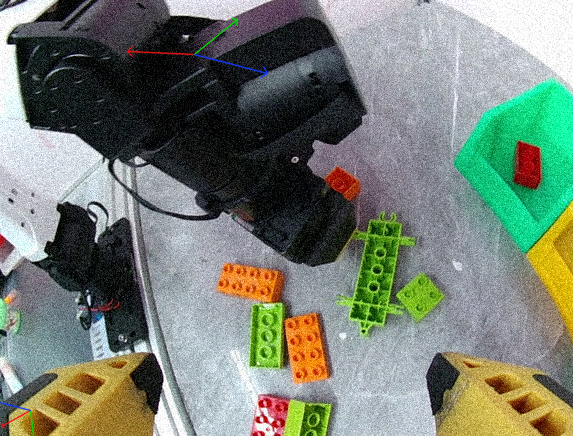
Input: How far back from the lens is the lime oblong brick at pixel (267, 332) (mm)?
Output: 290
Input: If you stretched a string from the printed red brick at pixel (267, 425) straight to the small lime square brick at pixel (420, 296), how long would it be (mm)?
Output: 176
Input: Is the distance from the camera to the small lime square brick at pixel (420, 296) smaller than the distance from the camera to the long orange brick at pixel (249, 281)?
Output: yes
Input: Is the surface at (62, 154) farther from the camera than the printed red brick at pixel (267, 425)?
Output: yes
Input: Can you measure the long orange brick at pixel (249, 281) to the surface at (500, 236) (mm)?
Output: 260
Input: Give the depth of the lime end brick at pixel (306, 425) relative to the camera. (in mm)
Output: 219
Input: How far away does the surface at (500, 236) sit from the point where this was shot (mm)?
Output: 261
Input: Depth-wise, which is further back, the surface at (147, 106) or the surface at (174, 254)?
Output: surface at (174, 254)
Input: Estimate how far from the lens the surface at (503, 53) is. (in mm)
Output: 370
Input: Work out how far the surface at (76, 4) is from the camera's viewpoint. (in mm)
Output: 91
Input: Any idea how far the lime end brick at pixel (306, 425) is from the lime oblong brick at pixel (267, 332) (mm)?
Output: 100
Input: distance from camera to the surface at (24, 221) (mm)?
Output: 221
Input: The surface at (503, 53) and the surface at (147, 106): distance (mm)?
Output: 543
